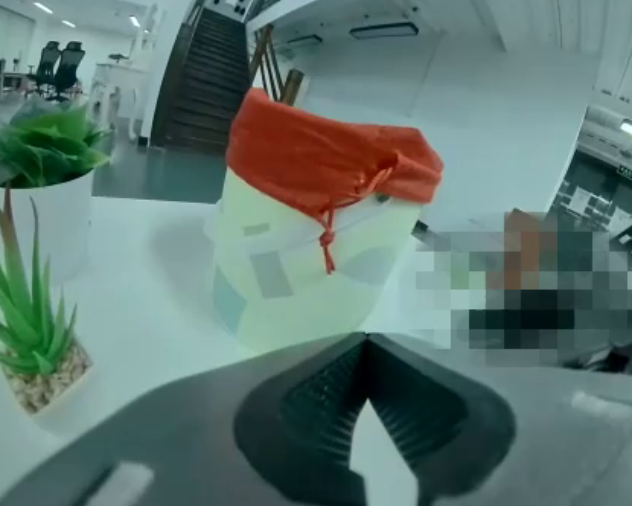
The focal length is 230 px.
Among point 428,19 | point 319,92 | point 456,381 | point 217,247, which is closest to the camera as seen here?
point 456,381

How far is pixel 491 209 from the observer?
1855 millimetres

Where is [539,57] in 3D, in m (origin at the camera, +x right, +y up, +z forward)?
(2.161, 1.927, 1.087)

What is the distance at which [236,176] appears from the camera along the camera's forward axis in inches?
5.69

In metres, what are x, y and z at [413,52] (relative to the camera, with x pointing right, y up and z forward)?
(1.115, 2.482, 2.021)

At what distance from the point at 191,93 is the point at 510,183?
12.378ft

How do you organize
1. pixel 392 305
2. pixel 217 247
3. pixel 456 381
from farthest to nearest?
pixel 392 305 → pixel 217 247 → pixel 456 381

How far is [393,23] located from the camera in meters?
1.70

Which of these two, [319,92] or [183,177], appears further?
[319,92]

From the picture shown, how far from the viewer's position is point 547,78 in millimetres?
1116

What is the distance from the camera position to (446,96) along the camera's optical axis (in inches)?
74.82

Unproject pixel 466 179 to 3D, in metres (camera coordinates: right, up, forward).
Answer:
(1.553, 0.748, 1.966)

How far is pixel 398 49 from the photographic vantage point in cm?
214.2

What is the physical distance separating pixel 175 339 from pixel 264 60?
4.26m

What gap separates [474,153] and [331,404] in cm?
261.5

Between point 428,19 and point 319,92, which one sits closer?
point 428,19

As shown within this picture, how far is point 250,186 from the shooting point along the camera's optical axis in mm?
138

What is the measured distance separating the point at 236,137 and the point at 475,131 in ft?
8.59

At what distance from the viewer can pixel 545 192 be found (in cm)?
144.4

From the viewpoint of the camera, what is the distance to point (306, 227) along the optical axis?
0.13m

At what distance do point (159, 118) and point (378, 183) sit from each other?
8.941 feet

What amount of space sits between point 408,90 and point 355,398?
3.10m

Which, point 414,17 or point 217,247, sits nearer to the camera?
point 217,247
